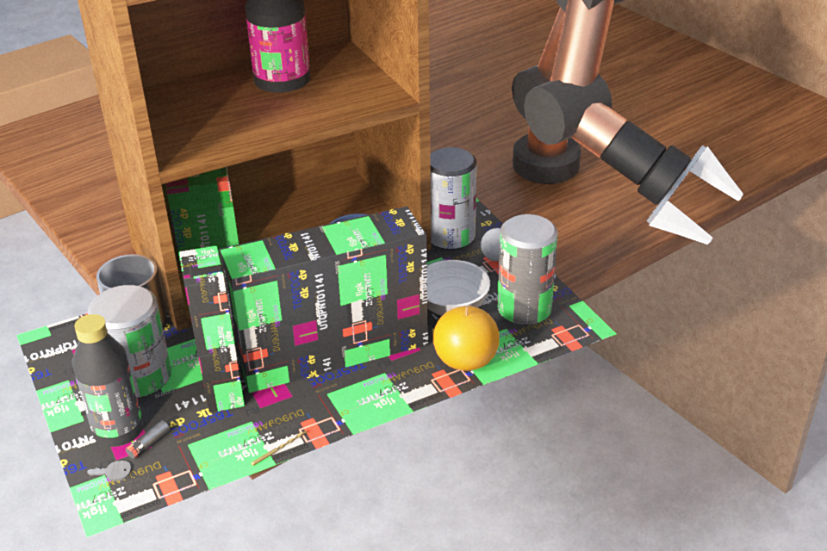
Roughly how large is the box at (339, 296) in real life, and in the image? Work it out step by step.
Actual size ≈ 22.1 cm
Edges: (231, 321), (426, 277)
Apparent size = sqrt((426 - 231)^2 + (321 - 277)^2) = 200 px
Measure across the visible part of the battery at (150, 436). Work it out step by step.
Actual size ≈ 5.2 cm
Edges: (128, 454), (167, 424)
Apparent size = sqrt((167 - 128)^2 + (454 - 424)^2) = 49 px
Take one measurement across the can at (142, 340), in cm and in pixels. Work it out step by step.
Actual size ≈ 12.3 cm
Edges: (112, 288), (167, 382)
Apparent size = sqrt((167 - 112)^2 + (382 - 288)^2) = 109 px
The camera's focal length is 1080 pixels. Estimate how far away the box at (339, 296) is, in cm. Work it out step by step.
Distance from the camera = focal length * actual size / apparent size = 1080 * 22.1 / 200 = 119.3 cm
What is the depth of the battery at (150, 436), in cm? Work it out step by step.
Distance from the camera = focal length * actual size / apparent size = 1080 * 5.2 / 49 = 114.6 cm
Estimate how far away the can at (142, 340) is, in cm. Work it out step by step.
Distance from the camera = focal length * actual size / apparent size = 1080 * 12.3 / 109 = 121.9 cm
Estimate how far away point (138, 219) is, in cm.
131.9
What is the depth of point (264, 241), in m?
1.168
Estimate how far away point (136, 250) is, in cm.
141.9
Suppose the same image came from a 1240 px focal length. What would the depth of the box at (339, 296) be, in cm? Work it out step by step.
Distance from the camera = focal length * actual size / apparent size = 1240 * 22.1 / 200 = 137.0 cm
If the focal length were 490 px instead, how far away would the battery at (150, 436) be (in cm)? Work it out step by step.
Distance from the camera = focal length * actual size / apparent size = 490 * 5.2 / 49 = 52.0 cm
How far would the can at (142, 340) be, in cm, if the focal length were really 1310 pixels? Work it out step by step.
Distance from the camera = focal length * actual size / apparent size = 1310 * 12.3 / 109 = 147.8 cm
